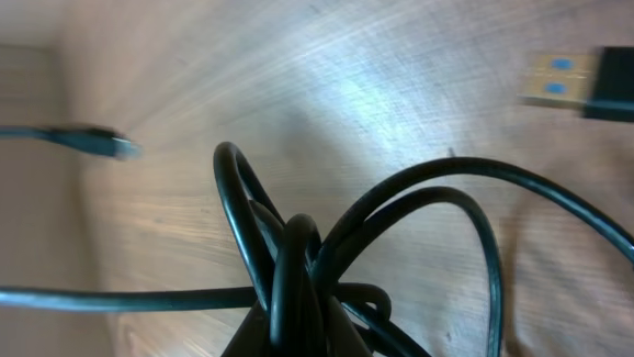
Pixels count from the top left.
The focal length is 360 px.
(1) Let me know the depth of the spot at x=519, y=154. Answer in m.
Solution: About 0.139 meters.
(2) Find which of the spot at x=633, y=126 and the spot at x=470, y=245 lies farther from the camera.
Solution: The spot at x=470, y=245.
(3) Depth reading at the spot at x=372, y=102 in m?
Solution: About 0.183 meters.
